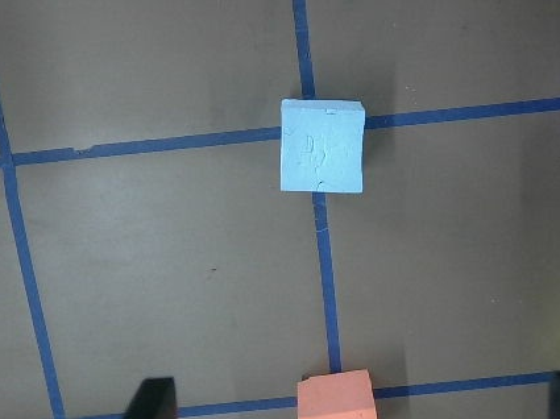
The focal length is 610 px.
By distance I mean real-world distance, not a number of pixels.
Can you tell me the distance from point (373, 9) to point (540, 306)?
0.932 ft

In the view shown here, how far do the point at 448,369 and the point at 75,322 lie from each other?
12.62 inches

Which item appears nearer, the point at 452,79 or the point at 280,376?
the point at 452,79

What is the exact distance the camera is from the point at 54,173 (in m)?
0.498

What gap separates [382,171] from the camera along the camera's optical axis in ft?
1.598

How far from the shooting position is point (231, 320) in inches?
20.81

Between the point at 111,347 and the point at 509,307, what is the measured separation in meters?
0.339

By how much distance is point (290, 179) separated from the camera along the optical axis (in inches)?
16.95

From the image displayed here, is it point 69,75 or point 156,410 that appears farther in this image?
point 69,75

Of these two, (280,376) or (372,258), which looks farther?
(280,376)

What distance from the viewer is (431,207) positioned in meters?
0.494

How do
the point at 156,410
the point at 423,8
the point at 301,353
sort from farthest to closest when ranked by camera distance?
the point at 301,353 → the point at 423,8 → the point at 156,410

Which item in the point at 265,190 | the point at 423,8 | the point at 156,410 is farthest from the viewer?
the point at 265,190

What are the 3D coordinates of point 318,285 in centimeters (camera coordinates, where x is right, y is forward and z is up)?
(3.2, 51.7, -6.3)

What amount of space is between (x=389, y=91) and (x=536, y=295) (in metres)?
0.215

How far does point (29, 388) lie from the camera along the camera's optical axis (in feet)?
1.817

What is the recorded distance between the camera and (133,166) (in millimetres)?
494

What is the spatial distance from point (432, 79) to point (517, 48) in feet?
0.224

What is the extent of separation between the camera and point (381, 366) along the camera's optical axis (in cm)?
53.6

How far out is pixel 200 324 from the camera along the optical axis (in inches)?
20.90

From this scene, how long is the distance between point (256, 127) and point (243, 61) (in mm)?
52

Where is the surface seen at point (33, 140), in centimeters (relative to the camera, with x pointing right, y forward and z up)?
(-19.4, 49.1, 5.5)

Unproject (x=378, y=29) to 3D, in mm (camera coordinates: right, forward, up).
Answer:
(75, 456, 137)
